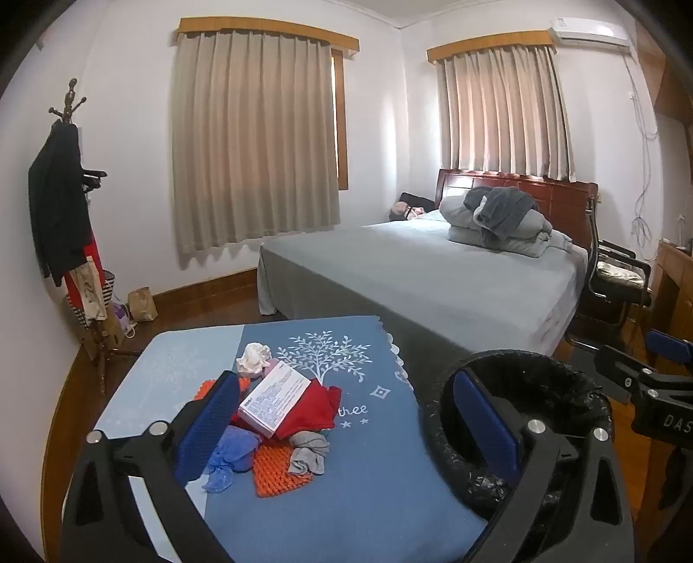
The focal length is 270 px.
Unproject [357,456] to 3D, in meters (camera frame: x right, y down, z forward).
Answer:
(0.015, 0.210, 0.301)

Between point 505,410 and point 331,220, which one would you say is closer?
point 505,410

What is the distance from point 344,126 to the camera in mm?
2352

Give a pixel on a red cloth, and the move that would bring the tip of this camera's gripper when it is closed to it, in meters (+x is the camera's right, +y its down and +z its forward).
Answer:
(314,407), offset (-0.040, 0.110, 0.188)

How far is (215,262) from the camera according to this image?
2.071 m

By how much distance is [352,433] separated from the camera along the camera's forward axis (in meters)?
0.337

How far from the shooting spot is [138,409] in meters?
0.338

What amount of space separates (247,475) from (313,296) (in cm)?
105.7

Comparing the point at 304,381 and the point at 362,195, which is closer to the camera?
the point at 304,381

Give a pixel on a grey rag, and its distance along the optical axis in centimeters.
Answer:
(309, 453), 27.9 centimeters

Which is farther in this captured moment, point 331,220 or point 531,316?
point 331,220

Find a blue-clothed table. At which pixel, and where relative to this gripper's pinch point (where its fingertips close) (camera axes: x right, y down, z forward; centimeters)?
[368,477], offset (2.8, 18.8, 13.9)

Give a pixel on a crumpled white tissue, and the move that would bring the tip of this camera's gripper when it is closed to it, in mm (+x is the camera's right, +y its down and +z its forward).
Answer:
(254, 358), offset (-160, 77, 307)

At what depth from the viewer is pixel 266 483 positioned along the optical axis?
248 millimetres

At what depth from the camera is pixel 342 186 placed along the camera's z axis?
2593 mm

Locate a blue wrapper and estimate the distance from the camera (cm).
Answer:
(230, 457), 25.4 cm

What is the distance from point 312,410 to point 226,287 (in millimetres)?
2131

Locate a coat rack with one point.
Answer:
[68,112]

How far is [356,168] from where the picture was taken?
2.636 meters

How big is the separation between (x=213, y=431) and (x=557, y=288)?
4.158ft

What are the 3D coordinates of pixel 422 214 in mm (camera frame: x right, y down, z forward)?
(833, -879, 2720)

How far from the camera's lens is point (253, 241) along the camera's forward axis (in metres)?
2.206

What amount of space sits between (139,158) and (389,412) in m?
2.293
